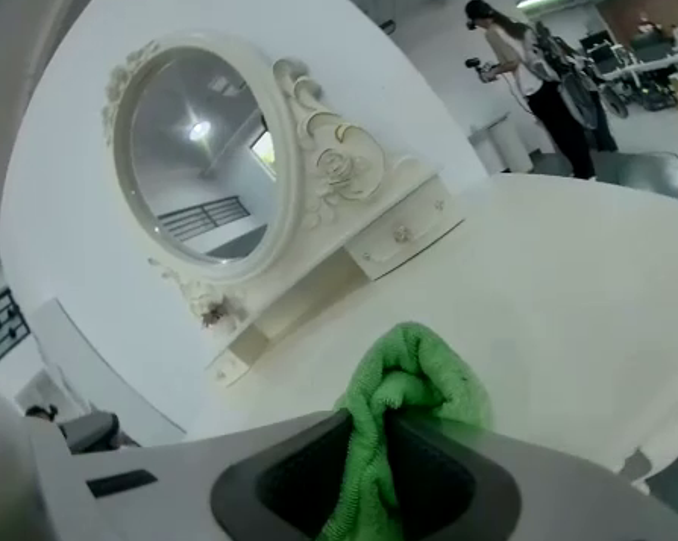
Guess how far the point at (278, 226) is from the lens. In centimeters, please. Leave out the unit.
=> 47.1
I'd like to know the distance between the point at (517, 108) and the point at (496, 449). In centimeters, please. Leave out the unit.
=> 307.5
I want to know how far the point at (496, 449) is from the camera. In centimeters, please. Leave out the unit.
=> 5.0
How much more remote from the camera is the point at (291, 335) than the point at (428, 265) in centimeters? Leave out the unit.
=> 20.4
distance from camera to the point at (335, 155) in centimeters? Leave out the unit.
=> 40.0
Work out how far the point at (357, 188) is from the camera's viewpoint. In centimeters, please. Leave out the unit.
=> 41.9
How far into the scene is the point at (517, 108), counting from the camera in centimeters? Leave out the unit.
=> 175.3
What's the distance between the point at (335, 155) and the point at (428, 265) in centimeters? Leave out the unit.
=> 26.8
